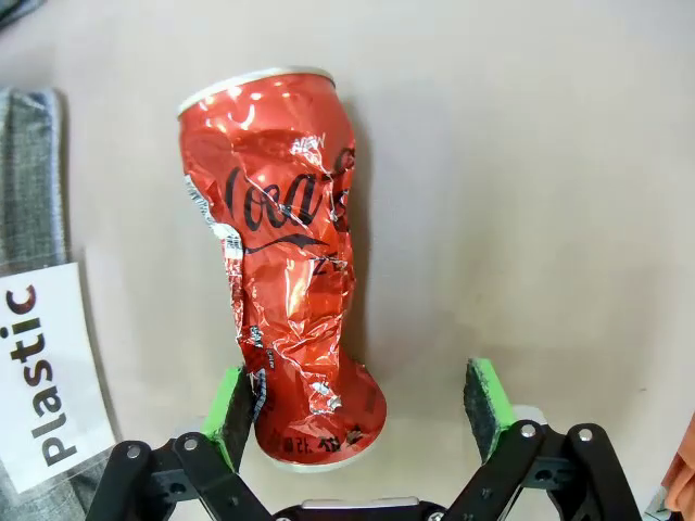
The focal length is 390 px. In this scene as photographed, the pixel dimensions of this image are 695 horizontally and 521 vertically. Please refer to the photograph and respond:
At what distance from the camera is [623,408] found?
0.144m

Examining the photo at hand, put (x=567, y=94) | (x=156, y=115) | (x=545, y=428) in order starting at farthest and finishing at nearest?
(x=156, y=115), (x=567, y=94), (x=545, y=428)

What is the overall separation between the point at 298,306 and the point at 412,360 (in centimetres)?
6.0

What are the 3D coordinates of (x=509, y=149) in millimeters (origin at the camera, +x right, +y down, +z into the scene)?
(60, -44, 134)

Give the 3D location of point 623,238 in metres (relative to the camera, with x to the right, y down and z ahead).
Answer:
(0.111, -0.012, 0.132)

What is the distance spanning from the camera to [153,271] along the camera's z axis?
16.6cm

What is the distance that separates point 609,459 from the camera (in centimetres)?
7.3

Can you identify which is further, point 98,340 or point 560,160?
point 98,340

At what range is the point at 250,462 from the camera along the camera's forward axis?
0.587 feet

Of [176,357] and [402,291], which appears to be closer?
[402,291]

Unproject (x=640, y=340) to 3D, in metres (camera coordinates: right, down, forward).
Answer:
(0.128, 0.032, 0.138)

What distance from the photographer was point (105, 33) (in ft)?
0.485

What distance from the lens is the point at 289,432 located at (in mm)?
125

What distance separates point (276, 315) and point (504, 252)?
3.40 inches

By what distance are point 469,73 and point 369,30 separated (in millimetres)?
41

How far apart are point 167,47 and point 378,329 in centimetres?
15.5

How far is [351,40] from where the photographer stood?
0.441 feet

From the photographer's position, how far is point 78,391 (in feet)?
0.545

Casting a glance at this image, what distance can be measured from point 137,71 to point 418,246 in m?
0.150

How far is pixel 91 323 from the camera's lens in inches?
7.05

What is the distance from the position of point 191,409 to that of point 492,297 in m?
0.150

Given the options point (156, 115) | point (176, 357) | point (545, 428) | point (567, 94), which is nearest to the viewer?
point (545, 428)

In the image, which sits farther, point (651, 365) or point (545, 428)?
point (651, 365)
